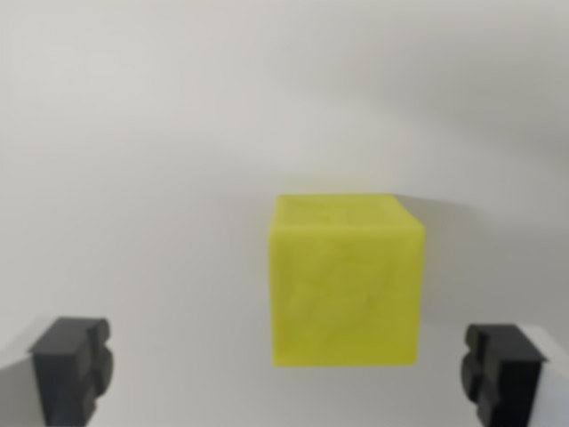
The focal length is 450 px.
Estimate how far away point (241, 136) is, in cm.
19.6
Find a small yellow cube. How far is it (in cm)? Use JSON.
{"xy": [347, 251], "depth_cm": 15.8}
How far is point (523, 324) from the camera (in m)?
0.218
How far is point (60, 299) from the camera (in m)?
0.217
